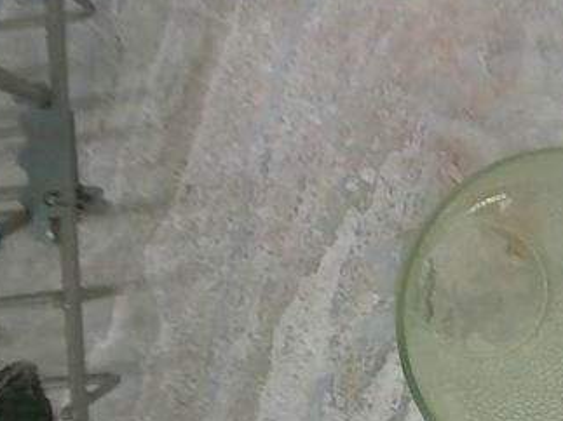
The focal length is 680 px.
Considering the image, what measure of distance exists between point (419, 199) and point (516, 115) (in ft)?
0.170

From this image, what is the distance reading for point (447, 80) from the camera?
26.7 centimetres

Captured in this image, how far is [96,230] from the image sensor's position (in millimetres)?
278

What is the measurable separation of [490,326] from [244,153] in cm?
11.7

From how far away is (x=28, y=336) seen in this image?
27.9 centimetres

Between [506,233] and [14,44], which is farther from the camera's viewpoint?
[14,44]

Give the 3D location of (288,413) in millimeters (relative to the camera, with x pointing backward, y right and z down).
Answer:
(-268, 3, 77)

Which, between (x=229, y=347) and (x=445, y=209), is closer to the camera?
(x=445, y=209)

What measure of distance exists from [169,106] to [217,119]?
20 mm

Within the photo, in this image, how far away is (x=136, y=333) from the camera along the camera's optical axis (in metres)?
0.275

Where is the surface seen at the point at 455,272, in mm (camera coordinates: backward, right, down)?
(-264, 68, 24)

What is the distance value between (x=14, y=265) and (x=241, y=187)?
9.4 cm

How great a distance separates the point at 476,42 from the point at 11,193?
193mm

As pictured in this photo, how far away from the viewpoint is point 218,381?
10.67 inches

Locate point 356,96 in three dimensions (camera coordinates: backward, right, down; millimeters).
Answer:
(-271, 30, -46)

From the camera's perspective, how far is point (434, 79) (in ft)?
0.879

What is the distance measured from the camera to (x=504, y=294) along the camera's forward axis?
10.29 inches

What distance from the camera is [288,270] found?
0.270m

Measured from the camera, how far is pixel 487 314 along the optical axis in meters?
0.262

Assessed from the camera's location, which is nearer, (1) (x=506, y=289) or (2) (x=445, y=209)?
(2) (x=445, y=209)

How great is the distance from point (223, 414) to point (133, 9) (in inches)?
6.52

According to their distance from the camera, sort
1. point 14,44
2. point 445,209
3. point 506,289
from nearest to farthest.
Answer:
point 445,209 < point 506,289 < point 14,44

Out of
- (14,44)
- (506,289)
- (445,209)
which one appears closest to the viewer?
(445,209)
